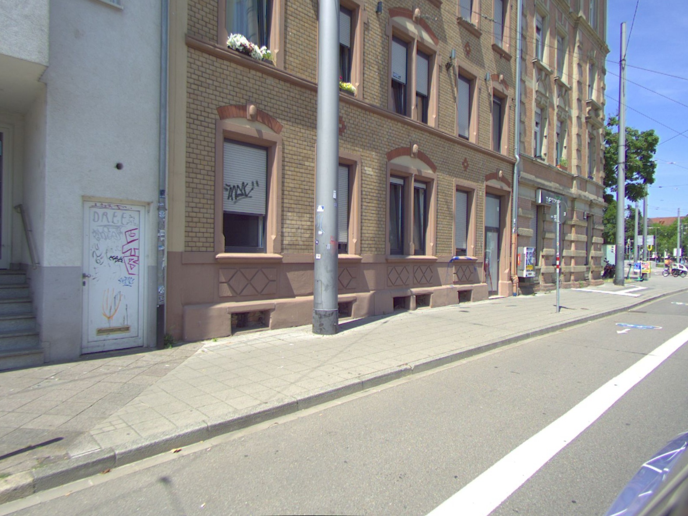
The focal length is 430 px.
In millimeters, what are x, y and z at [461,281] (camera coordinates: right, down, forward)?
(3391, 660, 12706)

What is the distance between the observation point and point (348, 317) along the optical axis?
29.7ft

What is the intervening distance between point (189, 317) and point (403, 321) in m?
4.36

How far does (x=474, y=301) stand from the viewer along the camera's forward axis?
501 inches

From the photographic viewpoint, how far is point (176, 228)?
6414 millimetres

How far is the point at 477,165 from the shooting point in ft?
43.5

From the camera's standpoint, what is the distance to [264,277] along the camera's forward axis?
760 centimetres

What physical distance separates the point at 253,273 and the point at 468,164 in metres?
8.02

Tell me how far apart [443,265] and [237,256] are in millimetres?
6674

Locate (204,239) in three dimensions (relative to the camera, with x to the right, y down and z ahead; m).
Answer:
(-2.25, -0.29, 6.75)

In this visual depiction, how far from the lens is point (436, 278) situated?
1172cm

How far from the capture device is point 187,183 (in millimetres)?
6514

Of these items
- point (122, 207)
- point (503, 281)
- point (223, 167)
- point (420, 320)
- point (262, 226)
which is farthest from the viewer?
point (503, 281)

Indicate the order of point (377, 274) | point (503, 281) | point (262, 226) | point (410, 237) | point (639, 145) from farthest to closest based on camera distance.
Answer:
point (639, 145), point (503, 281), point (410, 237), point (377, 274), point (262, 226)

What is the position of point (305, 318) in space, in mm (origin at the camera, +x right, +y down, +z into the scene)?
(-753, 1132, 8241)

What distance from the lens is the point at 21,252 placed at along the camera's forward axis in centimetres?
634

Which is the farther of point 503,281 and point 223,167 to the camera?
point 503,281

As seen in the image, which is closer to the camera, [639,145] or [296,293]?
[296,293]

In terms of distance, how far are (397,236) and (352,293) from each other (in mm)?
2438

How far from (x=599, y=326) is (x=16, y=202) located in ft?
38.5

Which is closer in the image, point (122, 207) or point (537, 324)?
point (122, 207)

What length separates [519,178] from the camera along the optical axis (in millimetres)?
15175

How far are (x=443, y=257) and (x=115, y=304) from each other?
28.0 feet
